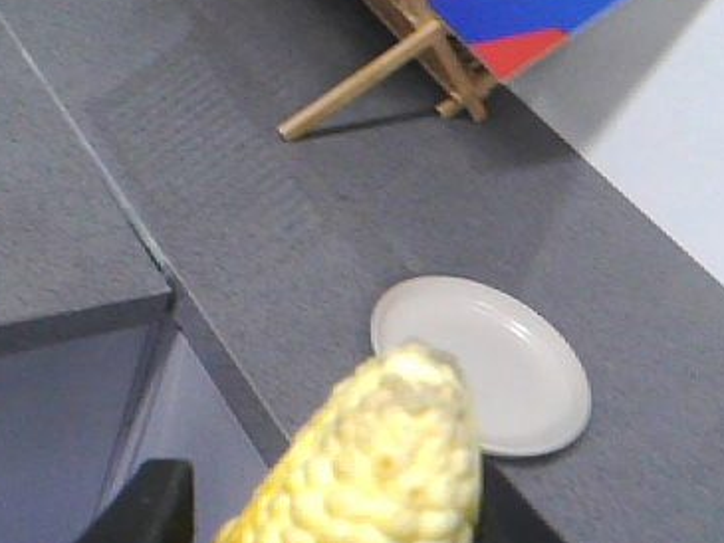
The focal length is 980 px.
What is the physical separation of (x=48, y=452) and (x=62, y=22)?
0.464 m

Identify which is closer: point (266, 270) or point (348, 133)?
point (266, 270)

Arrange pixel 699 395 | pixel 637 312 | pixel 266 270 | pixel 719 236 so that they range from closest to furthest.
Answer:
pixel 266 270, pixel 699 395, pixel 637 312, pixel 719 236

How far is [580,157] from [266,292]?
542 millimetres

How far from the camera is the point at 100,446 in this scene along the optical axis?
97.6 cm

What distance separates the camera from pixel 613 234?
111.9 cm

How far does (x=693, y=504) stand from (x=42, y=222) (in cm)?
59.9

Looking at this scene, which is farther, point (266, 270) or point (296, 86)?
point (296, 86)

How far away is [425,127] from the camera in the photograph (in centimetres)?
115.2

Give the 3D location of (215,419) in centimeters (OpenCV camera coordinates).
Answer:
(-12.6, 12.8, 83.7)

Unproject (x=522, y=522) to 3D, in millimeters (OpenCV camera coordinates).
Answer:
(17, 26, 103)

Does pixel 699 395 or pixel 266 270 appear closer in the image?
pixel 266 270

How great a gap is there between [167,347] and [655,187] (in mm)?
612

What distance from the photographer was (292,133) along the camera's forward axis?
40.59 inches

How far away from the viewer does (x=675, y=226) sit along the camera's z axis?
1.150m

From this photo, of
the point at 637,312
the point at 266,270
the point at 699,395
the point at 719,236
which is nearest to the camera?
the point at 266,270

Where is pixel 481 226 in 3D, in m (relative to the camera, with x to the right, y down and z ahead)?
(0.126, -0.047, 1.042)

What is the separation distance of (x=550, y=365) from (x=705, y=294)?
29.7 centimetres

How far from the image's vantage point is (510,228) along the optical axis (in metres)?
1.058

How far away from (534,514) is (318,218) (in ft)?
2.800

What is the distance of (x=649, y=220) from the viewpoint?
3.828ft

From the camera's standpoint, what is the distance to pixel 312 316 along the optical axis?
2.787ft

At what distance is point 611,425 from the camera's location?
0.879m
